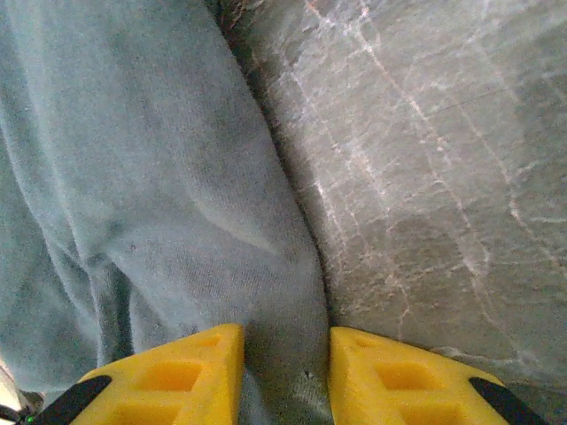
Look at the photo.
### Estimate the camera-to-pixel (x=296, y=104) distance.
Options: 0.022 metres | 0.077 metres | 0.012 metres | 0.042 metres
0.077 metres

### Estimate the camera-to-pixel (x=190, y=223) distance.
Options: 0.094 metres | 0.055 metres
0.094 metres

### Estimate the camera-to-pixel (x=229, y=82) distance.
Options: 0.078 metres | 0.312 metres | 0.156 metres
0.078 metres

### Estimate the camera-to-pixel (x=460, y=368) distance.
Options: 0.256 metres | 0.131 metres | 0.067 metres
0.067 metres

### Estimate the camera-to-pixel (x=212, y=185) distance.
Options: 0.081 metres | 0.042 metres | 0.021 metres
0.081 metres

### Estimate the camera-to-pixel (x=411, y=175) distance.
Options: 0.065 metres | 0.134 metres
0.065 metres

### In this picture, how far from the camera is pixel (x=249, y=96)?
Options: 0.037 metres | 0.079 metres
0.079 metres

